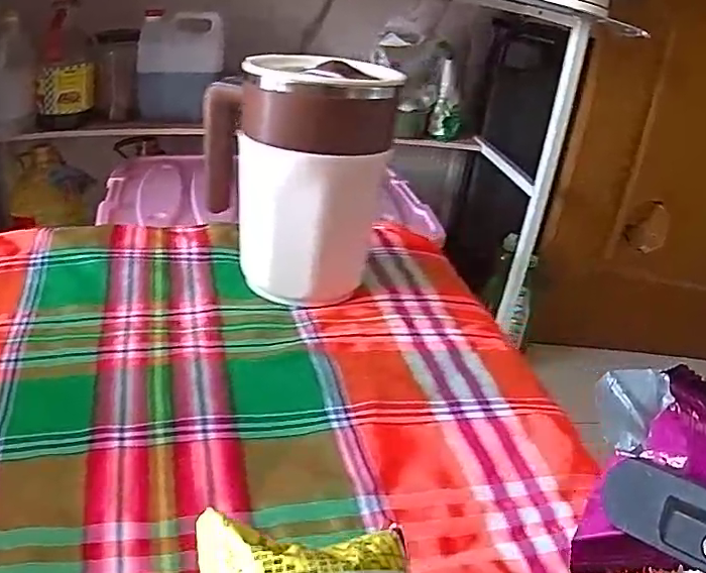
[request] From the camera, how far is the spot at (466, 551), in cm? Just the number.
[reply] 22.0
[request] How far back from the lens is the spot at (167, 116), in cm? Just the number.
[reply] 112.1
[request] From this vantage point, how far off is the spot at (346, 79), in cm? Just the number.
[reply] 30.8
[request] how far away is the spot at (630, 465) from the camera in this shot
Give it in cm. Just the number.
[reply] 13.5
